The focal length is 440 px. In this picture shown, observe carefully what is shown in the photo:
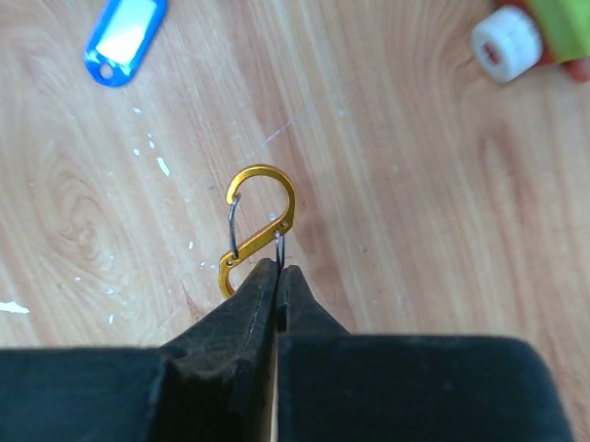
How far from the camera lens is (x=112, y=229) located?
0.668ft

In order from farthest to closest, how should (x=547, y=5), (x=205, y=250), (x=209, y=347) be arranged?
1. (x=205, y=250)
2. (x=547, y=5)
3. (x=209, y=347)

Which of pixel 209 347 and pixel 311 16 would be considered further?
pixel 311 16

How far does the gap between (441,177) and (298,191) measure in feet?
0.22

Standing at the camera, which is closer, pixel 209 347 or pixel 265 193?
pixel 209 347

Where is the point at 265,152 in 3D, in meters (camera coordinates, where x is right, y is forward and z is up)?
(-0.013, 0.199, 0.031)

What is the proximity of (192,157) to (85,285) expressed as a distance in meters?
0.08

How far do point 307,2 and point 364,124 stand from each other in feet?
0.19

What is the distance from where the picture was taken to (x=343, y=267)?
21.2 centimetres

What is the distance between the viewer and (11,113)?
0.627 ft

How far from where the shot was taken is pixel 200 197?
20.2cm

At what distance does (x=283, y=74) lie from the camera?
0.19 meters

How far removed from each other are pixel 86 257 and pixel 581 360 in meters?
0.26

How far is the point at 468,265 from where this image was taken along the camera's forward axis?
21.4 cm

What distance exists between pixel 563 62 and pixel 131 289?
213 mm

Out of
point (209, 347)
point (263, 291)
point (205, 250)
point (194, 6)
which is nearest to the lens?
point (209, 347)

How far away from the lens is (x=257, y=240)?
0.469 ft

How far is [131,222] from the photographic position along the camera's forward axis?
0.20 m

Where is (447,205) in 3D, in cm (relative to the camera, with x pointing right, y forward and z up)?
(7.2, 20.8, 0.8)

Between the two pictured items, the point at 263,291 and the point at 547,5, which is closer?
the point at 263,291

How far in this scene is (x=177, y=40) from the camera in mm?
188

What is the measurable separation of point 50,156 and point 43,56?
0.04 metres

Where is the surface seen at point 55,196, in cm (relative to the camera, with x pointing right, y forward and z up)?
(-10.9, 19.9, 1.1)
